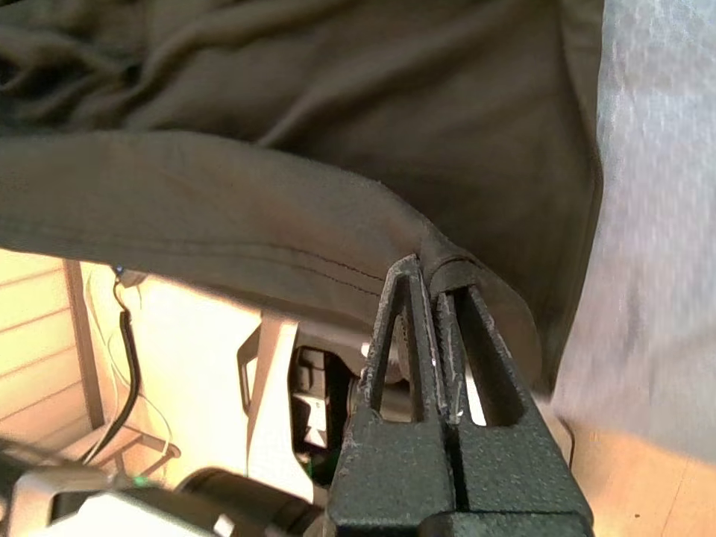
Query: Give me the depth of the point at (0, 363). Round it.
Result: 54 in
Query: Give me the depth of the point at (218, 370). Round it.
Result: 53 in
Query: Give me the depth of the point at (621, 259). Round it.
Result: 9 in
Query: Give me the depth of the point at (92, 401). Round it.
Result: 65 in
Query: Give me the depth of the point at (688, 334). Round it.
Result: 8 in
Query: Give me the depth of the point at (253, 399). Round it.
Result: 36 in
